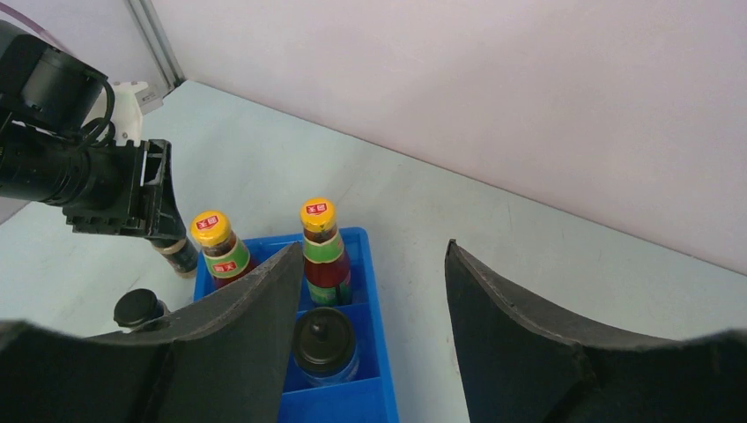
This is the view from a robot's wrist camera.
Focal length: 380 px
1. How far are the fingers' ends from the blue tray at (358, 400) in cm? A rough figure will do.
Roughly 33 centimetres
2. Distance of the short black-lidded jar at (138, 308) from the lens in cm? A rough figure will do.
Roughly 38 centimetres
3. To get my fingers lined up with the short black-lidded jar at (138, 308), which way and how far do I move sideways in cm? A rough figure will do.
Left by 24 centimetres
